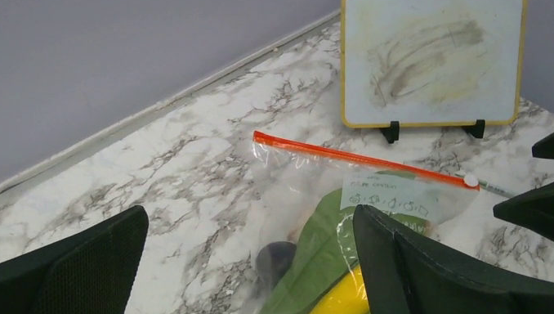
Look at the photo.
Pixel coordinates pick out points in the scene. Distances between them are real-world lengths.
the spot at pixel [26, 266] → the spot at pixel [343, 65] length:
534 millimeters
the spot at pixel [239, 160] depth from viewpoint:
547 millimeters
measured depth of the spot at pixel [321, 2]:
811 millimeters
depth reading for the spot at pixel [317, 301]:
330 millimeters
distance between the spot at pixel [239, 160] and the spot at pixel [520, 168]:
447 millimeters
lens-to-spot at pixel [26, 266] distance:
81 millimeters
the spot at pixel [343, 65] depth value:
560 millimeters
